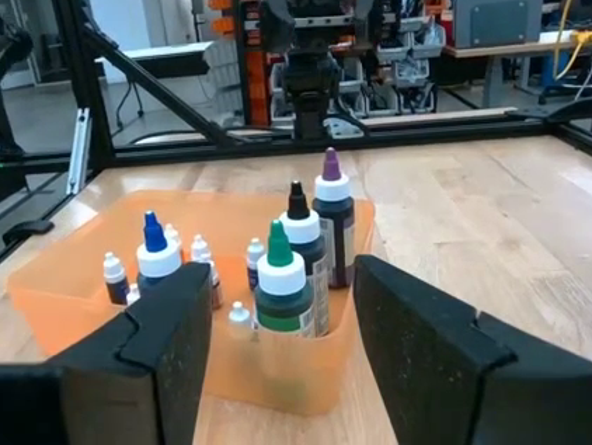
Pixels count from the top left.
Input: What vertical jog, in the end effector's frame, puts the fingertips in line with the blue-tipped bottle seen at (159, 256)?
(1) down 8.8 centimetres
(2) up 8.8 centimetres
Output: 1
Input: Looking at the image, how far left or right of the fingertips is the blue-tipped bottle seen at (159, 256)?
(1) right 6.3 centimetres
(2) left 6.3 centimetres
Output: 2
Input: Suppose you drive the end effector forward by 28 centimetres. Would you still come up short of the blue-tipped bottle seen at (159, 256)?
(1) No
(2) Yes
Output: 1
